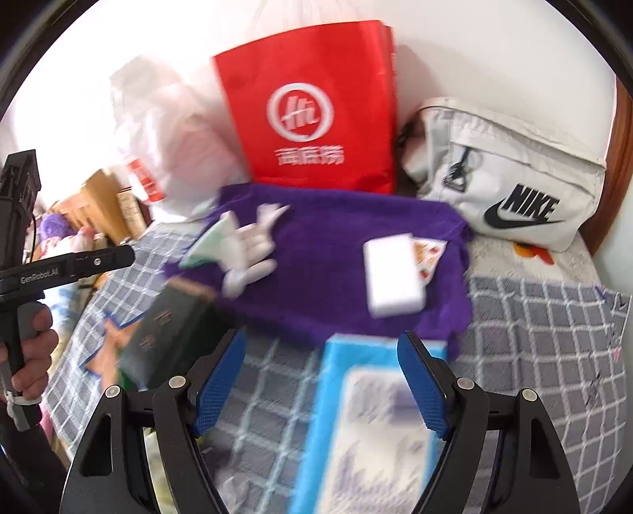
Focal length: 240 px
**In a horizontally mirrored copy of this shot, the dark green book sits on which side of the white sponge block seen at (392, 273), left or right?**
right

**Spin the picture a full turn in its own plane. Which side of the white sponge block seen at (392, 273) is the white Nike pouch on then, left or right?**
right

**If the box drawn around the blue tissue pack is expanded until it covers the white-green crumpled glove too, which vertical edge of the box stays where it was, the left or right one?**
right

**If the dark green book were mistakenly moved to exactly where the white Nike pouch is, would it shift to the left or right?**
right

